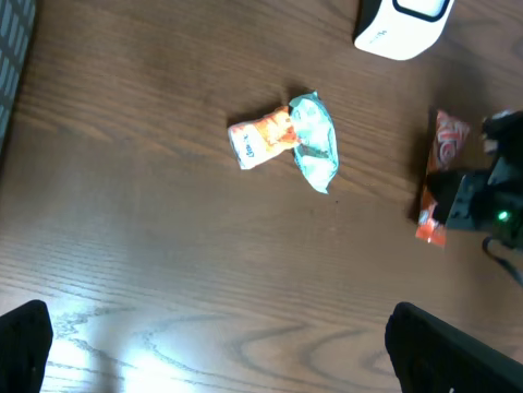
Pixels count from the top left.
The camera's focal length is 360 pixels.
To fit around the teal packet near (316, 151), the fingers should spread 4cm.
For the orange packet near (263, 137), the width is 4cm.
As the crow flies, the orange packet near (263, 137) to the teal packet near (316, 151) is 7cm.
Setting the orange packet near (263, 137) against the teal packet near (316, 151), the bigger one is the teal packet.
